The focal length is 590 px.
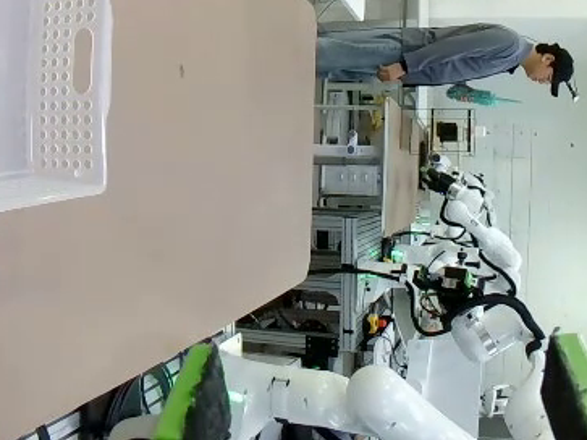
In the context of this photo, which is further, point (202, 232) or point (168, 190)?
point (202, 232)

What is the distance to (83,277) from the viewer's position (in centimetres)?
53.9

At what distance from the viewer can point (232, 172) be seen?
0.84 meters

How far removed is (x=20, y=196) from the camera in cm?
38.4

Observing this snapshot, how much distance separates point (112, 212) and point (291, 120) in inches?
22.01

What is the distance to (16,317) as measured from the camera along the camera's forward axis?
453mm

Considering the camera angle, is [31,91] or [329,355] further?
[329,355]

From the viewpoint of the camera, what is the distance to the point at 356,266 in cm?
265.0

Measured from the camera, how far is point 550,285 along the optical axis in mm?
4437

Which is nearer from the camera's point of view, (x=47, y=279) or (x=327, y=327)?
(x=47, y=279)

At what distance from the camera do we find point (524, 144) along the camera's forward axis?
4.42 meters

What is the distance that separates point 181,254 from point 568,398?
63.6 centimetres

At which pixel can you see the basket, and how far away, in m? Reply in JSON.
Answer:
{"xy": [73, 63], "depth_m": 0.464}

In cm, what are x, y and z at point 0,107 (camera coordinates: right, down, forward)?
(-23.8, -8.4, 42.7)

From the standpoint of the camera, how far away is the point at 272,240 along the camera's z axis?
1.01 metres

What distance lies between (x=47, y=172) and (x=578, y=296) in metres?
4.70

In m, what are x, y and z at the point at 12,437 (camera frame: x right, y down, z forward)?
(-0.243, 0.186, 0.438)

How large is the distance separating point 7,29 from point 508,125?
451.2 centimetres
